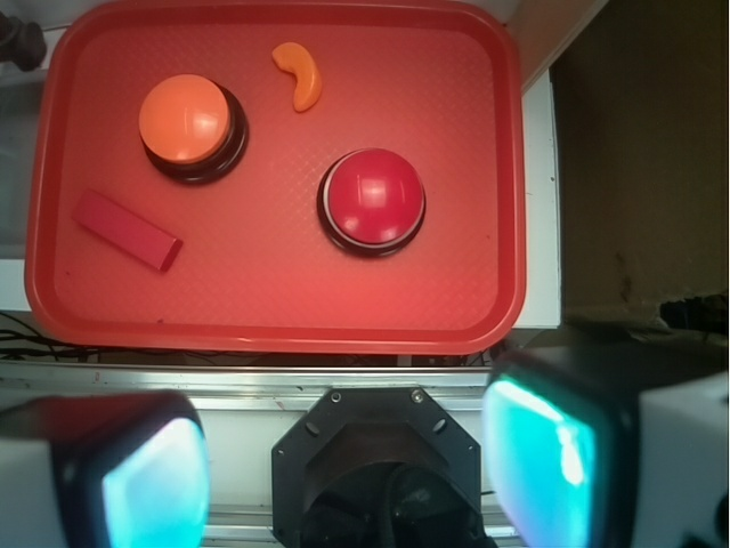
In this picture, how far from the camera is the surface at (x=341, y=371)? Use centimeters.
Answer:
About 29.0 cm.
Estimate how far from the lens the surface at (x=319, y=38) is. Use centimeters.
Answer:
It's roughly 31.6 cm from the lens.
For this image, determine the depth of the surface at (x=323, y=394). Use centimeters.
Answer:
That's 28.9 cm.
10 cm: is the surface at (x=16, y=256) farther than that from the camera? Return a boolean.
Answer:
True
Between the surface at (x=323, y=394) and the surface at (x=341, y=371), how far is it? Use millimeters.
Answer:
Around 22 mm.
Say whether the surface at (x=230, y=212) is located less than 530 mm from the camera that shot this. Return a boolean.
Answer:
True
